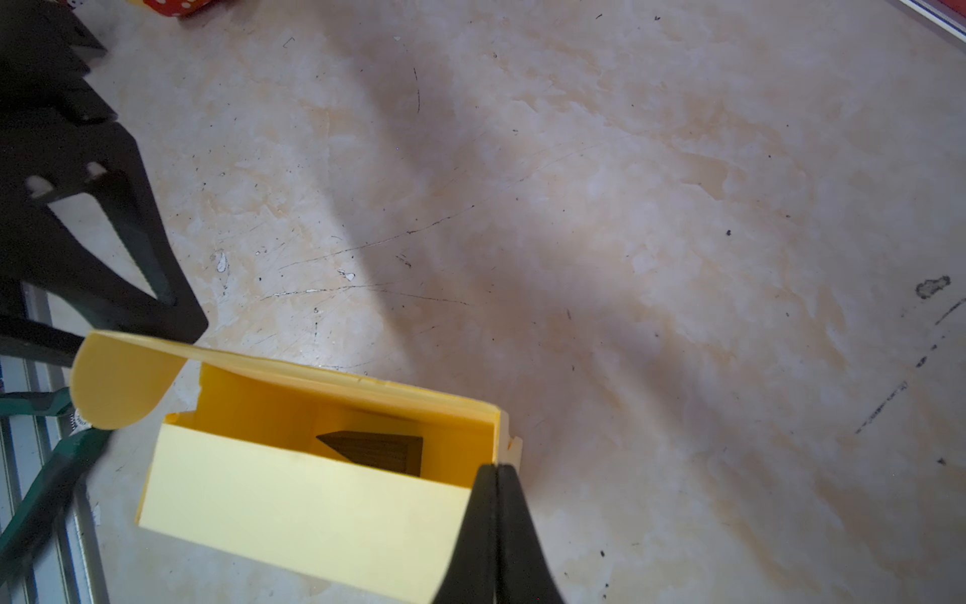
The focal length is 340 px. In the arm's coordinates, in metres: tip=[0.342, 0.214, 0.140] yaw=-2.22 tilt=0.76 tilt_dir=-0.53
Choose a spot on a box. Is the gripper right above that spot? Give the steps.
Box: pixel (249, 489)
Where the gripper would land: (509, 438)
Error right in the picture ≈ -0.096 m
Error up in the picture ≈ -0.009 m
Picture right, in the arm's axes = (cos(yaw), sin(yaw)) = (cos(-2.22), sin(-2.22)) = (-0.605, -0.797)
Picture up, in the arm's axes = (-sin(yaw), cos(yaw)) = (0.797, -0.605)
Move = error right × picture right + error up × picture up = -0.096 × (-0.605, -0.797) + (-0.009) × (0.797, -0.605) = (0.051, 0.082) m
New position = tip + move = (0.342, 0.214) + (0.051, 0.082) = (0.393, 0.296) m
Distance to move = √(0.051² + 0.082²) = 0.097 m
Lined up (within 0.02 m)? 0.097 ≥ 0.02, so no
